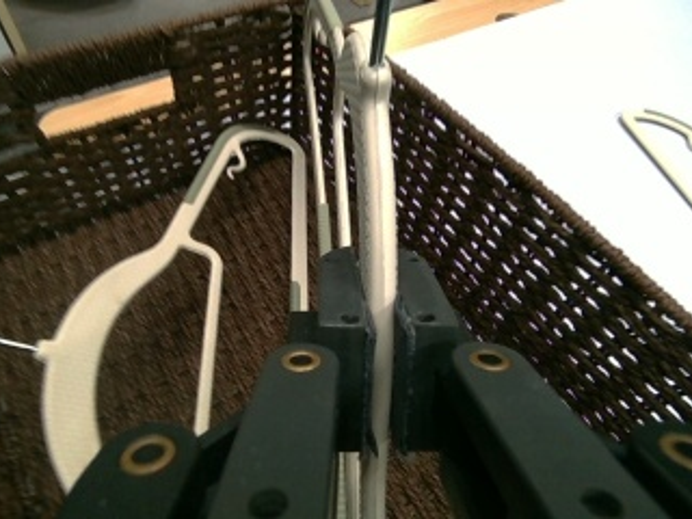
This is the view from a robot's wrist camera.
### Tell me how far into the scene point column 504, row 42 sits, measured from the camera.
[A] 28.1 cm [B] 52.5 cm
[B] 52.5 cm

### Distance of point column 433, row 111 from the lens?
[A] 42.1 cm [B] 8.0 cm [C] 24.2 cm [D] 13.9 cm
[C] 24.2 cm

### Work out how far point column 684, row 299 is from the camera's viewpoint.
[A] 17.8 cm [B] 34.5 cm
[B] 34.5 cm

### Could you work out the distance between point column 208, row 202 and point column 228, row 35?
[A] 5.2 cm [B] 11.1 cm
[B] 11.1 cm

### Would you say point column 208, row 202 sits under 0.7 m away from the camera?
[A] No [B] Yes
[B] Yes

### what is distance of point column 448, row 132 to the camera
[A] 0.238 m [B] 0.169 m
[A] 0.238 m

